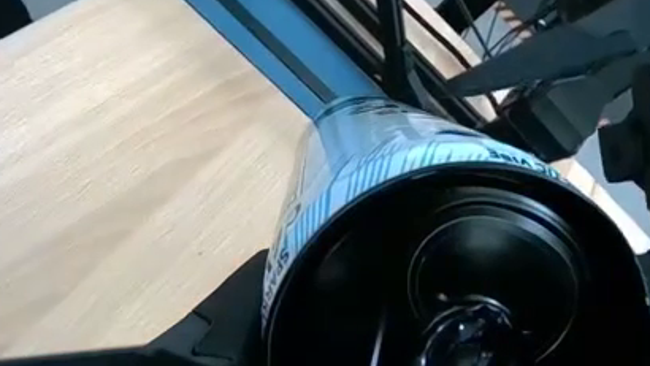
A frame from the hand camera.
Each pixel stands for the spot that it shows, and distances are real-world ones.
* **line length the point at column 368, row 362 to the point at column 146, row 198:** 24 cm
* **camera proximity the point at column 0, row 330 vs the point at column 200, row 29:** the point at column 0, row 330
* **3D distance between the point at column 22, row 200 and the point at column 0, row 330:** 6 cm
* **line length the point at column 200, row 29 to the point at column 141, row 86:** 6 cm
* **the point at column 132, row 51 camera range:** 32 cm
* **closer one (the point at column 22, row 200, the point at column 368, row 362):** the point at column 368, row 362
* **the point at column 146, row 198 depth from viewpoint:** 29 cm
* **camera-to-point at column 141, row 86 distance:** 31 cm
